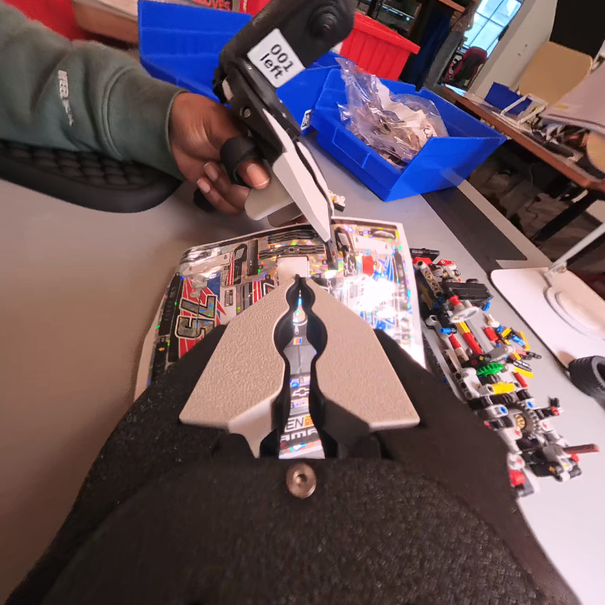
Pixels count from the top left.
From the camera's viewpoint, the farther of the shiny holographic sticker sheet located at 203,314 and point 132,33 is point 132,33.
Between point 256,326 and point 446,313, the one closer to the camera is point 256,326.
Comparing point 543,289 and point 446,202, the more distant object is point 446,202.
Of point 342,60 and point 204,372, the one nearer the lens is point 204,372.
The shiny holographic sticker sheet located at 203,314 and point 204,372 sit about 4.0 inches from each other.
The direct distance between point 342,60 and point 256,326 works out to 18.9 inches.
